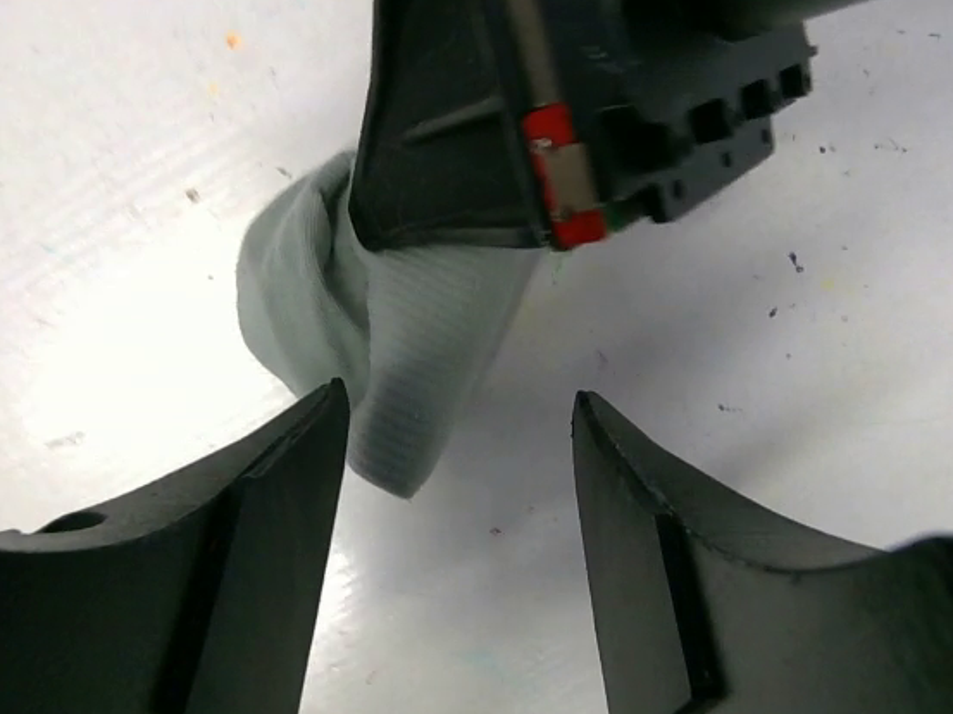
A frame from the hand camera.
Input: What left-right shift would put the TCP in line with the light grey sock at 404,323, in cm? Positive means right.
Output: -1.4
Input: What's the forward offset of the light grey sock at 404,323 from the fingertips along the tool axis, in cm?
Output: 2.2
